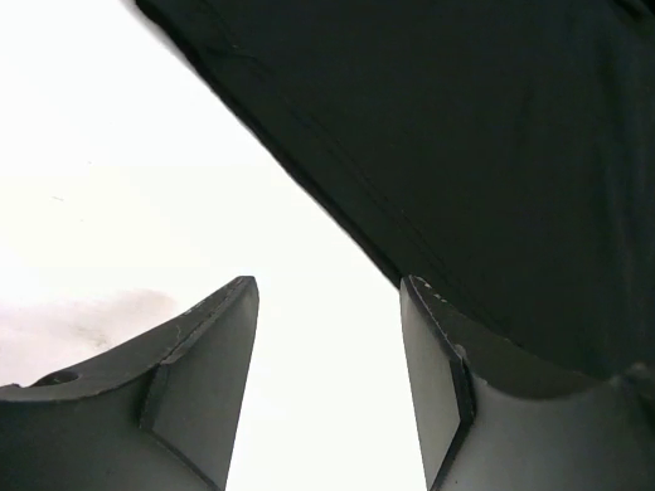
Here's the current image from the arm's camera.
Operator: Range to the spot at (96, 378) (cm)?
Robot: 7.4 cm
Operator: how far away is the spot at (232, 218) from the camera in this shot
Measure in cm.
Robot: 20.3 cm
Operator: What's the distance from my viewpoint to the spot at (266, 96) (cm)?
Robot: 20.7 cm
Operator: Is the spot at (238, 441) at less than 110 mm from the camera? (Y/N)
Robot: N
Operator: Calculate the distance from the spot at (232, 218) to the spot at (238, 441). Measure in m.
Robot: 0.092 m
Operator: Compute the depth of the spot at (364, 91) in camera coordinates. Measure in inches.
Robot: 8.9 in
